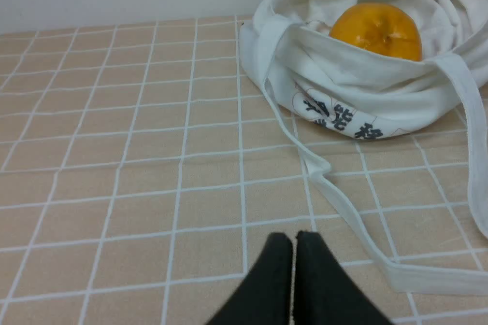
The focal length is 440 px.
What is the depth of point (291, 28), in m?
0.33
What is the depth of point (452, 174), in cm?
32.5
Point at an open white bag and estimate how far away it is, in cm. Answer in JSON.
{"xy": [360, 88], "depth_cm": 33.2}
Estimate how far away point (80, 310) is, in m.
0.25
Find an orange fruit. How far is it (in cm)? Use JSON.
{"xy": [378, 31], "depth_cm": 35.0}
